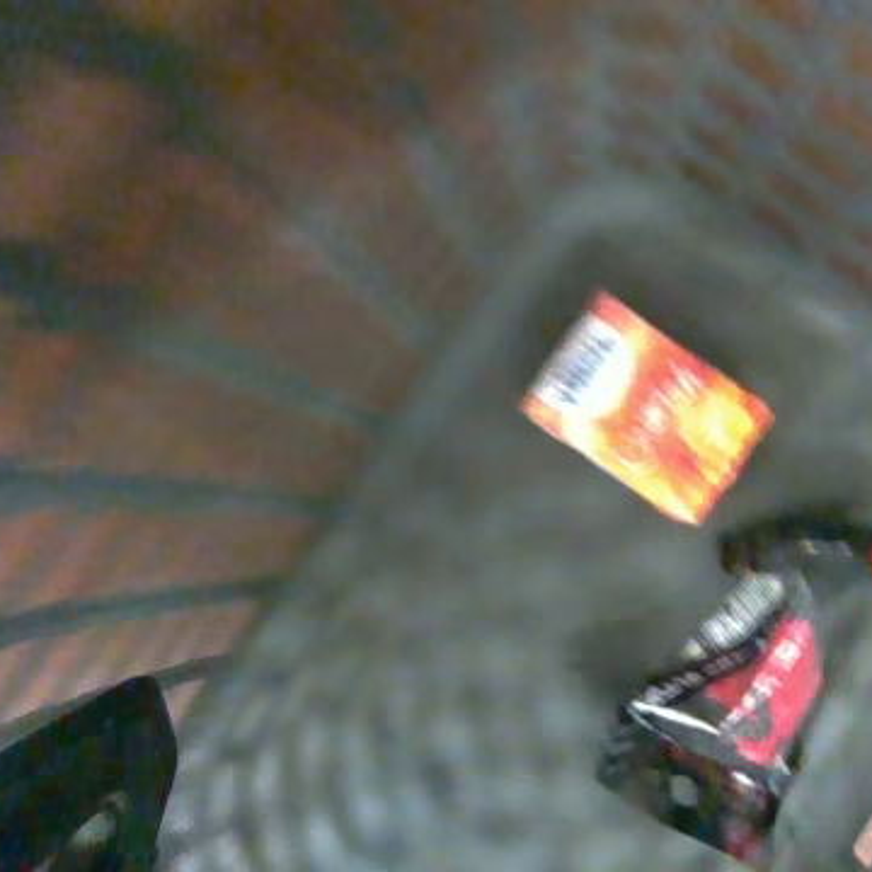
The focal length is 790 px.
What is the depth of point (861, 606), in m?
0.31
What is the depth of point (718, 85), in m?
0.24
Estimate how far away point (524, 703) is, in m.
0.31
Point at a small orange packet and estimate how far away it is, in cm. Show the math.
Location: (630, 400)
Edges: (559, 349), (735, 473)
Size in pixels = sqrt((735 - 559)^2 + (473 - 349)^2) = 215 px
Actual size: about 8.4 cm
Depth = focal length * actual size / size in pixels = 790 * 8.4 / 215 = 30.9 cm
